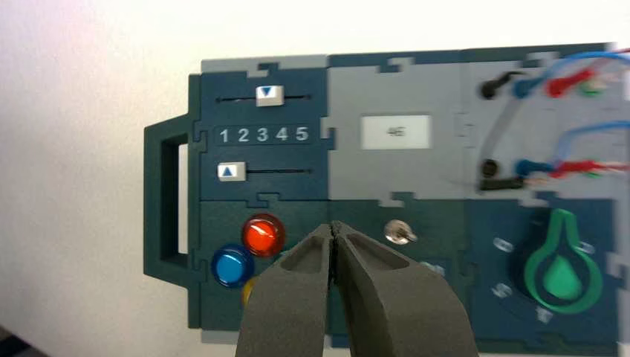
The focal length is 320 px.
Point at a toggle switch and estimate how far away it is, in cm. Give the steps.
Pixel: (400, 233)
Edges: (387, 222), (408, 242)
Apparent size = sqrt((408 - 387)**2 + (242 - 222)**2) = 29 px
True size ~ 2.0 cm
Distance = focal length * true size / apparent size = 320 * 2.0 / 29 = 22.1 cm
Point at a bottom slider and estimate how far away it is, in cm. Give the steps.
Pixel: (231, 171)
Edges: (217, 172), (245, 172)
Apparent size = 245 - 217 = 28 px
True size ~ 2.0 cm
Distance = focal length * true size / apparent size = 320 * 2.0 / 28 = 22.9 cm
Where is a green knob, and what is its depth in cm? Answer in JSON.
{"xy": [562, 271], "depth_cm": 19.9}
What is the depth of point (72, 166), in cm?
34.8
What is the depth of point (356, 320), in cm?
10.3
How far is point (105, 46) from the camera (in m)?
0.35
